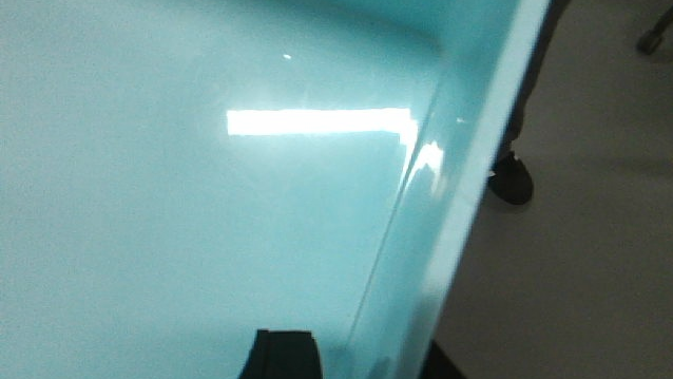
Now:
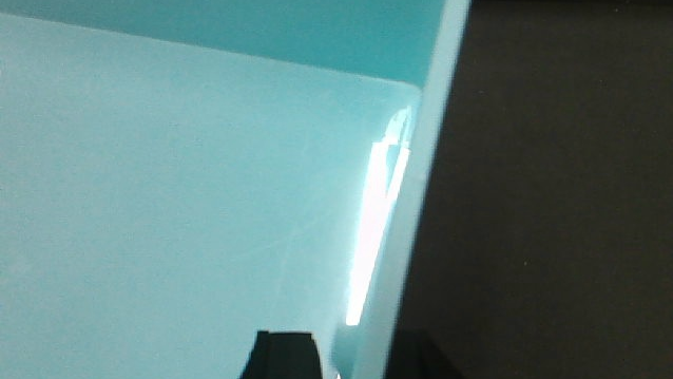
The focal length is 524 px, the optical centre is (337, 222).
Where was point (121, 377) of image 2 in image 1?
[107, 239]
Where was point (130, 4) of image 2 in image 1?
out of view
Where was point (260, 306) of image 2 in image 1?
[249, 164]
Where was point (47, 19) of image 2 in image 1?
out of view
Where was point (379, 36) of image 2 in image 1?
out of view
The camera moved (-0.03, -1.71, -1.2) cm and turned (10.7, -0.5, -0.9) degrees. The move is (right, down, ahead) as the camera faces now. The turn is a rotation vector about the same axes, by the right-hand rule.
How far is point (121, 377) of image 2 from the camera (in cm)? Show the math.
Match in image 1: (107, 239)
Lens distortion: small
Without the rotation = (107, 239) rotated by (-10.7, 0.5, 0.9) degrees = (106, 335)
Parallax in y = 335 - 377 = -42 px
Pixels from centre = 335 - 222 = 113 px
Depth = (focal length · move down - pixels from centre · move ahead) / parallax = (524 · (-1.71) - 113 · (-1.2)) / (-42) = (-896.04 - (-135.6)) / (-42) = -760.44 / (-42) = 18.1 cm
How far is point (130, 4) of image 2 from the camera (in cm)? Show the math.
Match in image 1: out of view, so can't triangulate
Depth ≈ 20.6 cm
